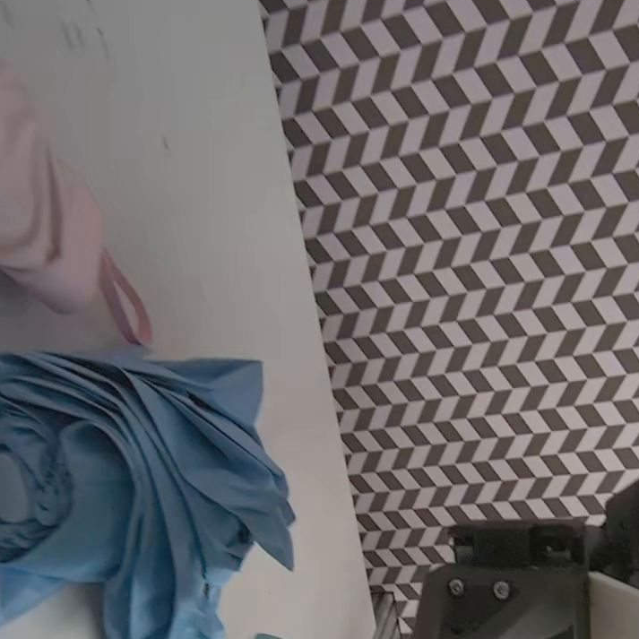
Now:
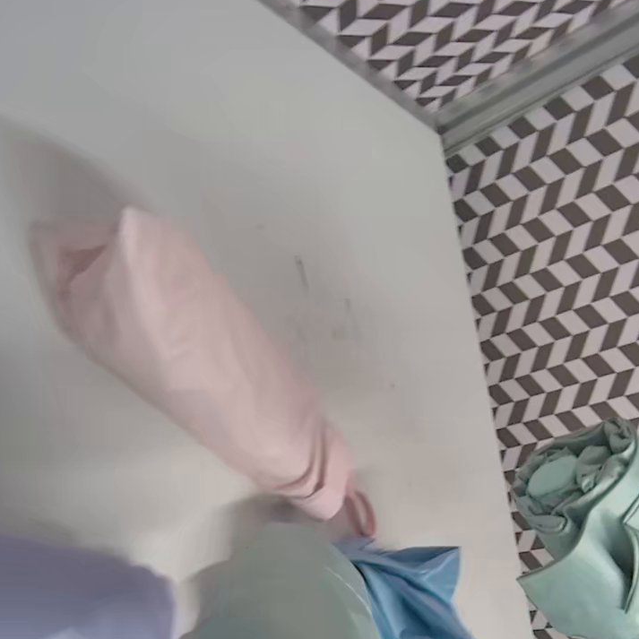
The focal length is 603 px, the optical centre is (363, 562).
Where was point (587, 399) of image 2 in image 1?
[401, 210]
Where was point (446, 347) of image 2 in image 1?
[245, 112]
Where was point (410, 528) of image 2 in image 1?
[206, 345]
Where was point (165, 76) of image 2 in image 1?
out of view
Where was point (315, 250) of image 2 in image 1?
out of view
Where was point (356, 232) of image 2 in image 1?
out of view
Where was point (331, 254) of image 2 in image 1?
out of view
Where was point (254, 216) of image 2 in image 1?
out of view
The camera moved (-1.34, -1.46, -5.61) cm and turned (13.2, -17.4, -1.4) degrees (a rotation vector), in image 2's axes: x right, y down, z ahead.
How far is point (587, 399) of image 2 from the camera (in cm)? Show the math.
Same point in image 1: (401, 210)
Lens distortion: small, but non-square pixels can throw off triangulation
Depth by eye ≈ 70.5 cm
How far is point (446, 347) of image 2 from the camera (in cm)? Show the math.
Same point in image 1: (245, 112)
Lens distortion: small, but non-square pixels can throw off triangulation
Depth by eye ≈ 59.3 cm
